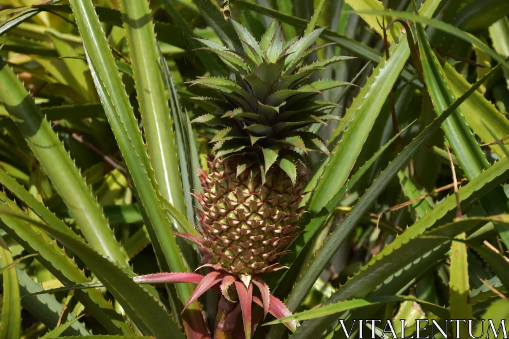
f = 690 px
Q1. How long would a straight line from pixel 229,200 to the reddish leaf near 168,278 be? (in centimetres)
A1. 10.7 cm

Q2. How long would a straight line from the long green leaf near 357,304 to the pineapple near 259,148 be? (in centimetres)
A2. 18.8 cm

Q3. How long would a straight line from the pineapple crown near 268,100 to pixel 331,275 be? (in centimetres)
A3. 41.2 cm

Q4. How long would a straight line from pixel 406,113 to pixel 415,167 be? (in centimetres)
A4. 9.5 cm

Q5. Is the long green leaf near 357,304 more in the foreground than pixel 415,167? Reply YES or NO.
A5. YES

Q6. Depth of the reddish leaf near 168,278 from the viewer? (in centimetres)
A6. 73.6 cm

